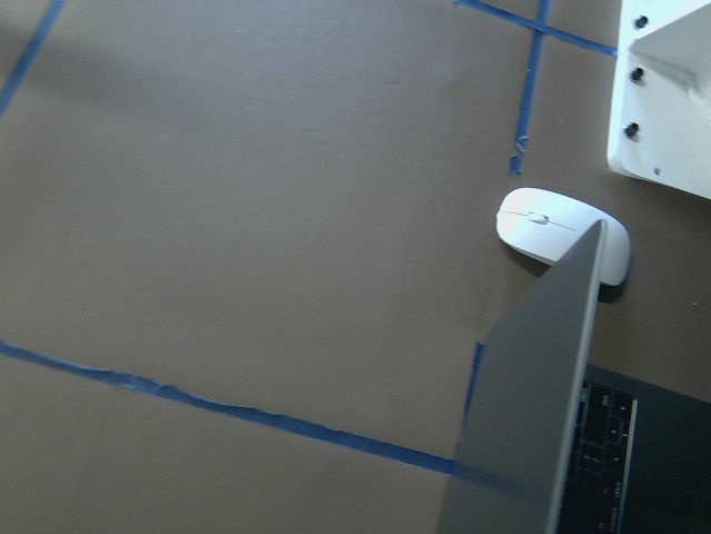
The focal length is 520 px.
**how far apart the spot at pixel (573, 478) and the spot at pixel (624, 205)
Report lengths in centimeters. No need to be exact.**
23 cm

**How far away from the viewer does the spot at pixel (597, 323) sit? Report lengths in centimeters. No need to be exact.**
41 cm

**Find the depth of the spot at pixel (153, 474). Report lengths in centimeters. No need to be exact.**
33 cm

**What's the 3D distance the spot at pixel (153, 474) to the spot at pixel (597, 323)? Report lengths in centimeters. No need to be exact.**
34 cm

